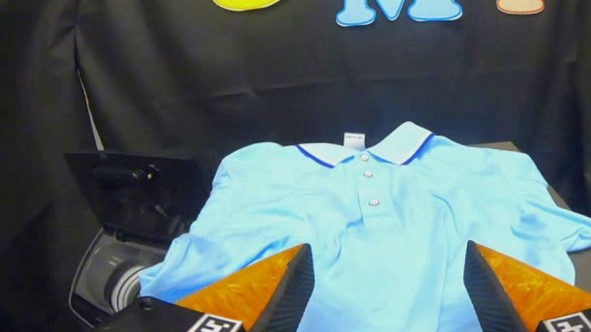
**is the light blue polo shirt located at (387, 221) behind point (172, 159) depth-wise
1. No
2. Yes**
1

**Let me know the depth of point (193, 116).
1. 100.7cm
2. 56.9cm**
1

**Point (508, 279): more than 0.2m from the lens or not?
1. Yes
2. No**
2

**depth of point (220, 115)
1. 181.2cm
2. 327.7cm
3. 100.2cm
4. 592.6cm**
3

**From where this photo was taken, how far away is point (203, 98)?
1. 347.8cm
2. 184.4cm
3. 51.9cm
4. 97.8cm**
4

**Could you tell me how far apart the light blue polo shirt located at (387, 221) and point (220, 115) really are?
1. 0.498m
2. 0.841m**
2

